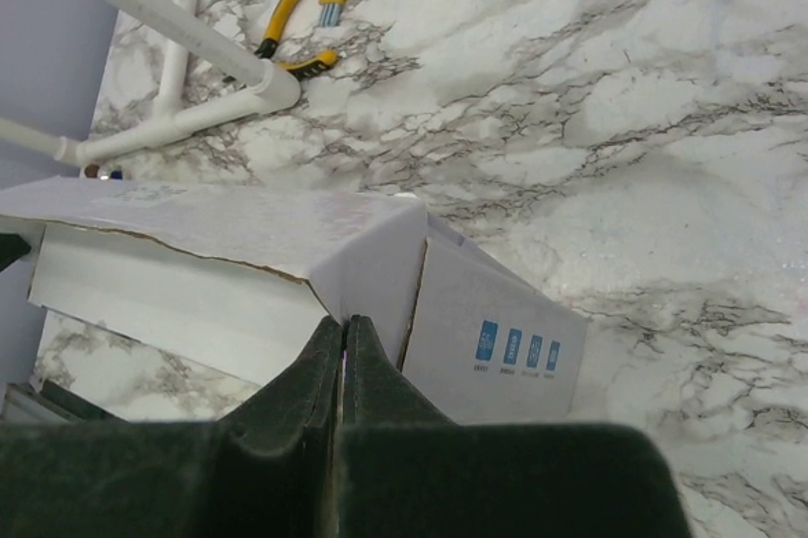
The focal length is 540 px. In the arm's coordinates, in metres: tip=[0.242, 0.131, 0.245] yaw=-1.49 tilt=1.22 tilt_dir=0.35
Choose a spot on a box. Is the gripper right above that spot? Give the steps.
Box: pixel (222, 278)
Going straight down, the gripper lands at: (429, 339)
Gap right in the picture ≈ -0.072 m
Gap up in the picture ≈ 0.025 m
Picture right, in the arm's axes = (cos(yaw), sin(yaw)) = (cos(-1.49), sin(-1.49)) = (0.081, -0.997)
Picture up, in the arm's axes = (-sin(yaw), cos(yaw)) = (0.997, 0.081)
Move = gap right × picture right + gap up × picture up = -0.072 × (0.081, -0.997) + 0.025 × (0.997, 0.081) = (0.019, 0.074) m
New position = tip + move = (0.242, 0.131) + (0.019, 0.074) = (0.261, 0.205) m
Distance to move = √(0.019² + 0.074²) = 0.076 m
Lined up (within 0.02 m)? 0.076 ≥ 0.02, so no
